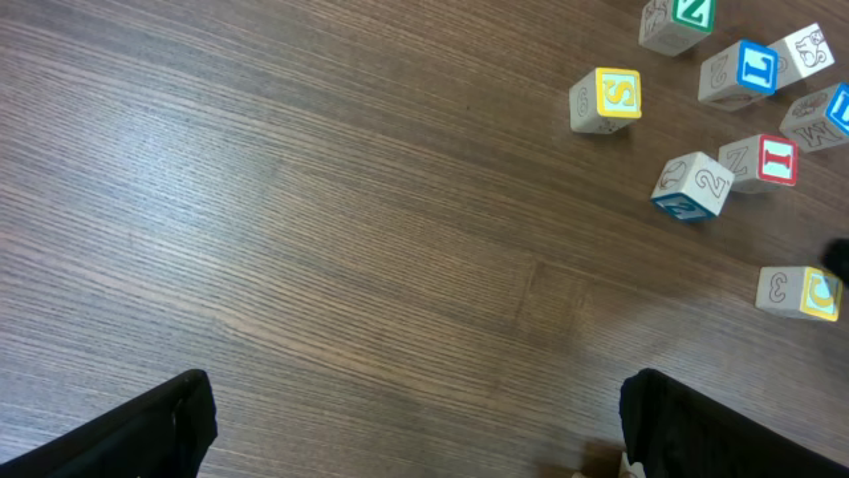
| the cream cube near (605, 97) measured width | 41 mm |
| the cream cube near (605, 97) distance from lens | 253 mm |
